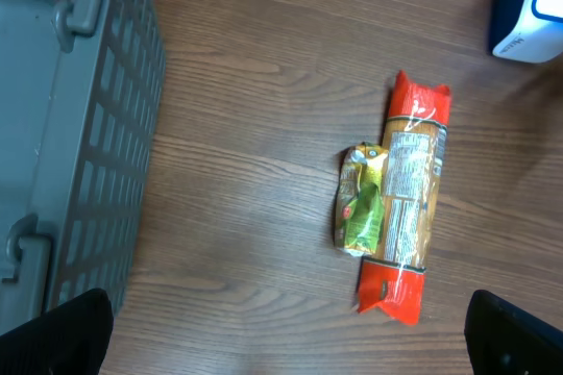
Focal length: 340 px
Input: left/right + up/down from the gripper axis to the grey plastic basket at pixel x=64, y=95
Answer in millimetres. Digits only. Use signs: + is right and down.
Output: [-117, -38]
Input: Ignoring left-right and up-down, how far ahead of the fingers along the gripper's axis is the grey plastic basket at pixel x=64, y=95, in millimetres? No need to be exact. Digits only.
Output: 112
